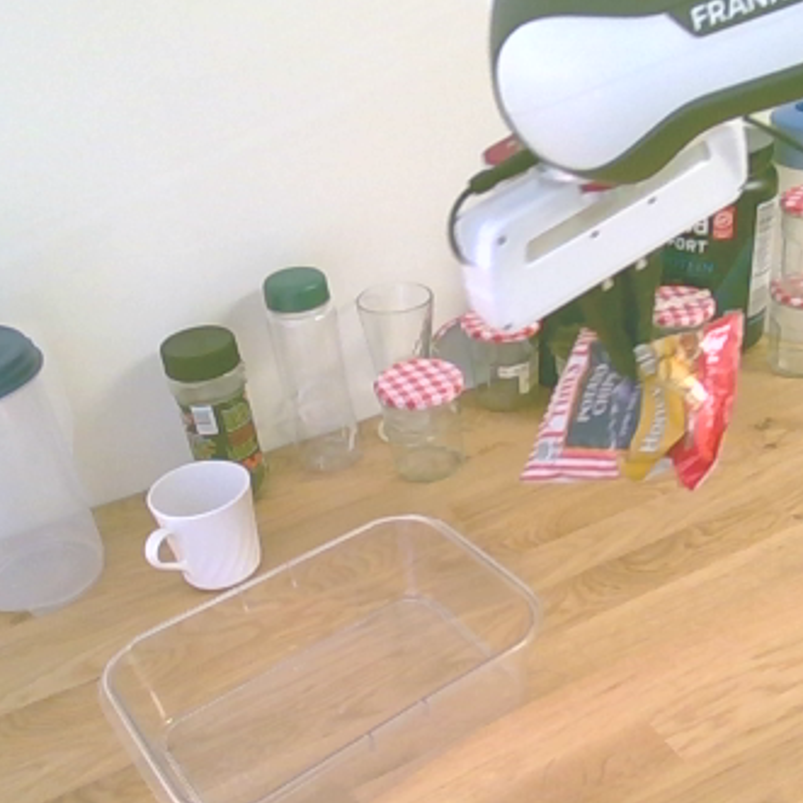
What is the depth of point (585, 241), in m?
0.583
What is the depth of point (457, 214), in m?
0.546
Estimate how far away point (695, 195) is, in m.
0.608
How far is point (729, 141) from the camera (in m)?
0.595
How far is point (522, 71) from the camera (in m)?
0.395
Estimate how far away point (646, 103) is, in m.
0.378
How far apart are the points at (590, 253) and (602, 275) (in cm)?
2.0
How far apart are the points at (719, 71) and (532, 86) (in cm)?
7.8
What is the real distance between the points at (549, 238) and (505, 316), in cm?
5.2
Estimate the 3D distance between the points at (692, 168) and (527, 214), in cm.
12.2
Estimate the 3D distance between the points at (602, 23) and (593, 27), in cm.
0.5
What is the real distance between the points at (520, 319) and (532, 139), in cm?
17.7
